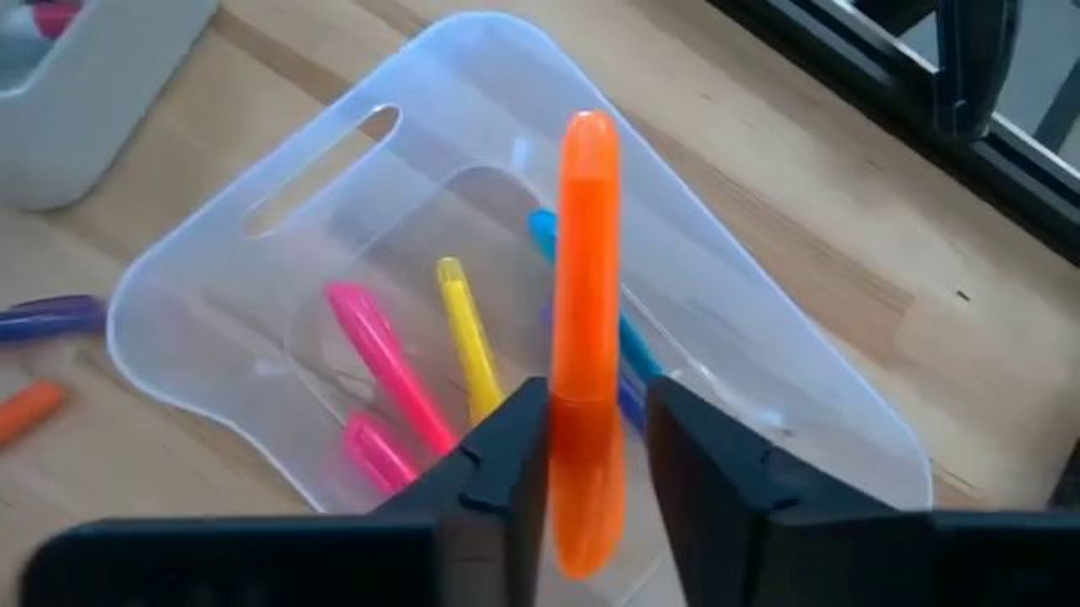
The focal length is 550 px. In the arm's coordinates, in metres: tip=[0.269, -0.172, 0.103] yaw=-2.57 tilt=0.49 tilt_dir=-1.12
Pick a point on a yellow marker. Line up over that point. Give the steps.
Yellow marker: at (478, 361)
Going straight down, the gripper lands at: (602, 397)
Error right in the image ≈ -0.032 m
Error up in the image ≈ 0.010 m
Image right, in the arm's axes = (cos(yaw), sin(yaw)) = (cos(-2.57), sin(-2.57)) = (-0.841, -0.541)
Image up, in the arm's axes = (-sin(yaw), cos(yaw)) = (0.541, -0.841)
Move = error right · image right + error up · image up = -0.032 · (-0.841, -0.541) + 0.010 · (0.541, -0.841) = (0.032, 0.009) m
New position = tip + move = (0.269, -0.172) + (0.032, 0.009) = (0.301, -0.163) m
Distance to move = √(0.032² + 0.009²) = 0.033 m
Already lined up (within 0.02 m)? 0.033 ≥ 0.02, so no
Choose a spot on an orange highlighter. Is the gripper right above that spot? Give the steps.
Orange highlighter: at (586, 464)
Going straight down, the gripper lands at: (602, 397)
Error right in the image ≈ -0.005 m
Error up in the image ≈ -0.011 m
Image right, in the arm's axes = (cos(yaw), sin(yaw)) = (cos(-2.57), sin(-2.57)) = (-0.841, -0.541)
Image up, in the arm's axes = (-sin(yaw), cos(yaw)) = (0.541, -0.841)
Move = error right · image right + error up · image up = -0.005 · (-0.841, -0.541) + (-0.011) · (0.541, -0.841) = (-0.002, 0.012) m
New position = tip + move = (0.269, -0.172) + (-0.002, 0.012) = (0.267, -0.160) m
Distance to move = √((-0.002)² + 0.012²) = 0.012 m
Lined up (within 0.02 m)? 0.012 < 0.02, so yes
